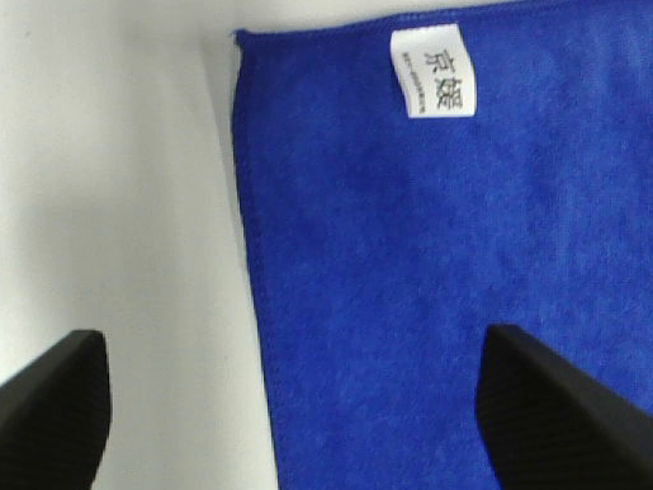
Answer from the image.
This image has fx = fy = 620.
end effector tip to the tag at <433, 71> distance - 130mm
